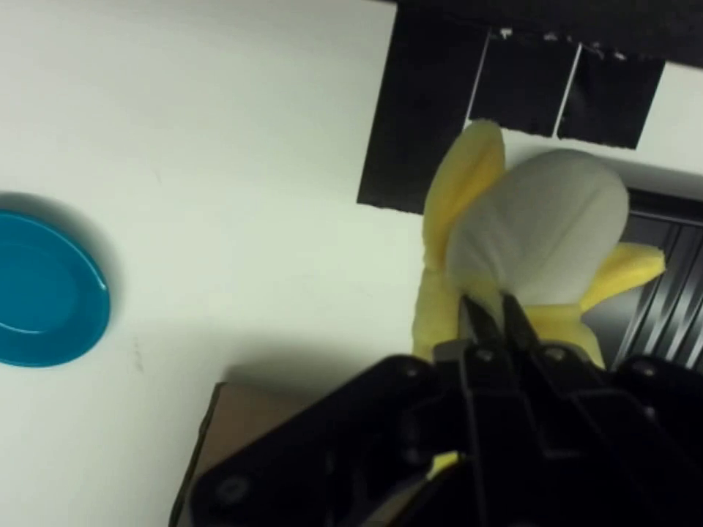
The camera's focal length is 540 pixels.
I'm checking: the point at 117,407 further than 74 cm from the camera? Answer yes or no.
no
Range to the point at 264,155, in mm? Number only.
302
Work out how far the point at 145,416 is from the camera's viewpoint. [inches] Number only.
14.4
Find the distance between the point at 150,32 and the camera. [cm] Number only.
27.9
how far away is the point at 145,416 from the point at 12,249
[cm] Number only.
13.3
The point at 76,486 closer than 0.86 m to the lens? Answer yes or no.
yes
